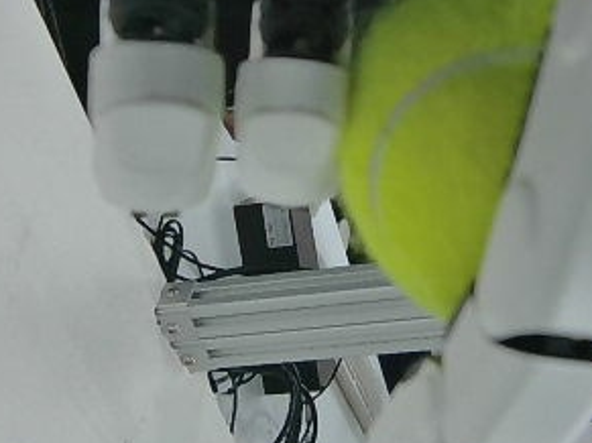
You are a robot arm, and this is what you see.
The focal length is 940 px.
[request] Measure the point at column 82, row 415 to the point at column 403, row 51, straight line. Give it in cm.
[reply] Around 50.8 centimeters.
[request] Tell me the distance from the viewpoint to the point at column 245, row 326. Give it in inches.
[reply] Around 26.9 inches.
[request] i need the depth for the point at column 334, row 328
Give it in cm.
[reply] About 66.8 centimeters from the camera.
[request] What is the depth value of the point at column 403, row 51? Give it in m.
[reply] Roughly 0.110 meters from the viewpoint.
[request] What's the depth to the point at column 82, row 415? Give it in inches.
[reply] It's about 22.7 inches away.
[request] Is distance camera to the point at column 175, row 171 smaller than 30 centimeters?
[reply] yes
